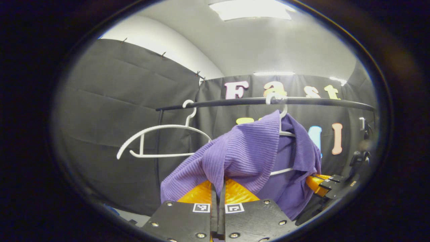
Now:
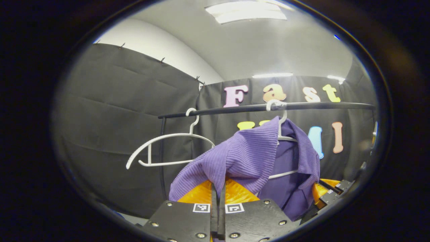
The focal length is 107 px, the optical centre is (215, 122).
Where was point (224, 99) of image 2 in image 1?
[224, 94]
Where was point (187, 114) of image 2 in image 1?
[184, 106]
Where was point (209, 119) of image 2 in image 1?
[208, 114]
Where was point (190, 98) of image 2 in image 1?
[190, 92]
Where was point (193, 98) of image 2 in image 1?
[193, 93]
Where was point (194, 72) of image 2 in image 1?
[194, 67]
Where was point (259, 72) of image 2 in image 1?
[261, 69]
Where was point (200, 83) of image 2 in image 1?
[200, 78]
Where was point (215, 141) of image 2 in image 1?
[213, 136]
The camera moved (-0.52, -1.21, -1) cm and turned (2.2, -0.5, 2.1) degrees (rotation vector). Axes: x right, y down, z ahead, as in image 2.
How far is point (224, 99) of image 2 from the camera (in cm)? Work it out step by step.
Same point in image 1: (224, 94)
Lens distortion: too large to triangulate
Estimated depth ≈ 119.9 cm
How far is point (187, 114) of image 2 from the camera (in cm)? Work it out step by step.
Same point in image 1: (184, 106)
Lens distortion: small
With the camera's turn undone = (184, 106) rotated by (-2.2, 0.5, -2.1) degrees = (185, 111)
Shift in y = 111 - 114 = -3 px, too small to triangulate
Estimated depth ≈ 34.9 cm
